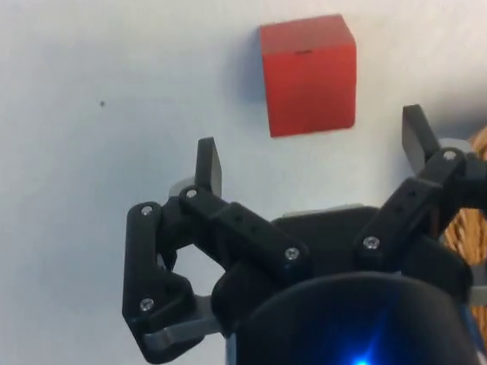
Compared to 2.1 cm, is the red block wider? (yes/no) yes
